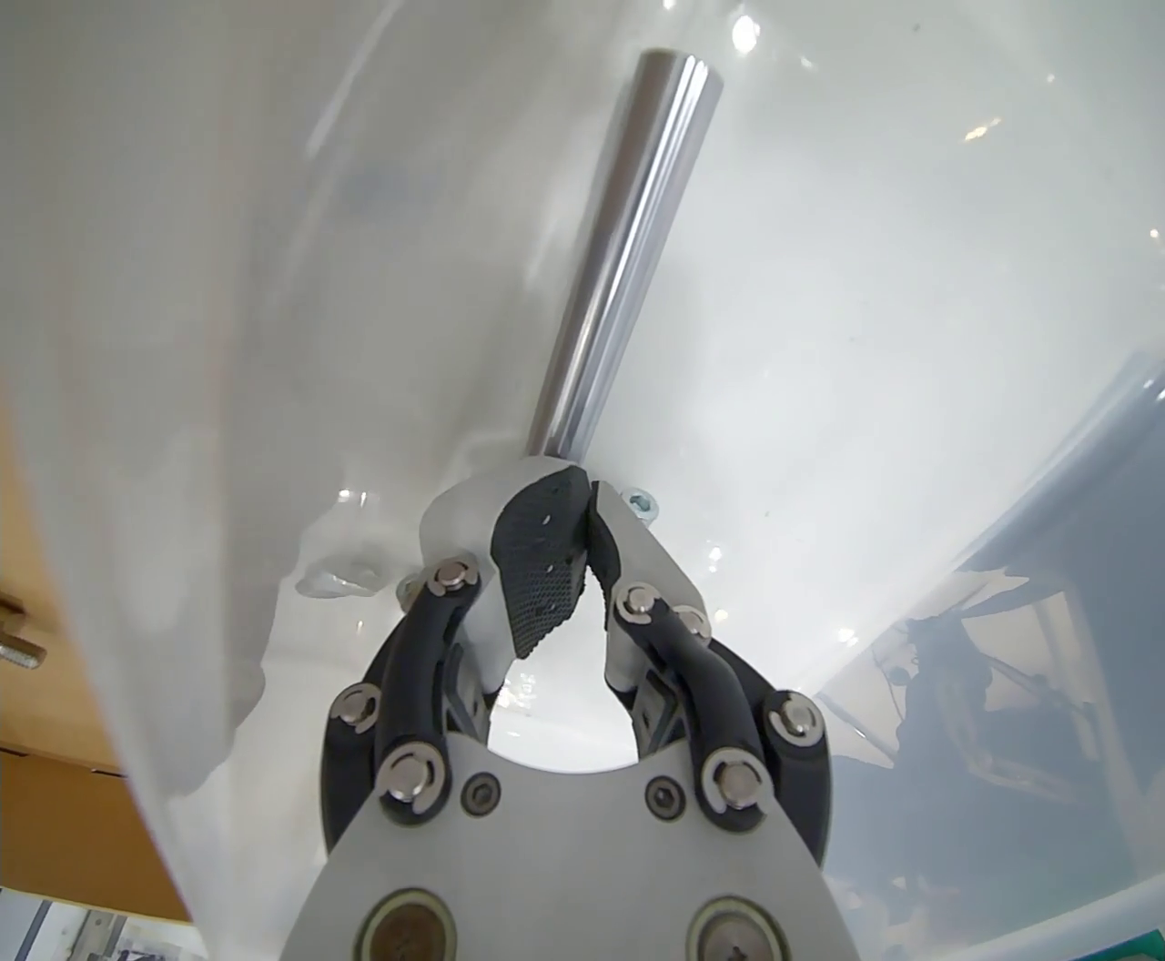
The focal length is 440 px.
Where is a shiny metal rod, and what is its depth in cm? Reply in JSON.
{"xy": [677, 88], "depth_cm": 8.0}
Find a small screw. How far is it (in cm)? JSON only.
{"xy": [665, 799], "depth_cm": 5.9}
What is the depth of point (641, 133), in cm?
8.5
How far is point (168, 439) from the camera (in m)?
0.12
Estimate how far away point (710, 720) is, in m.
0.07
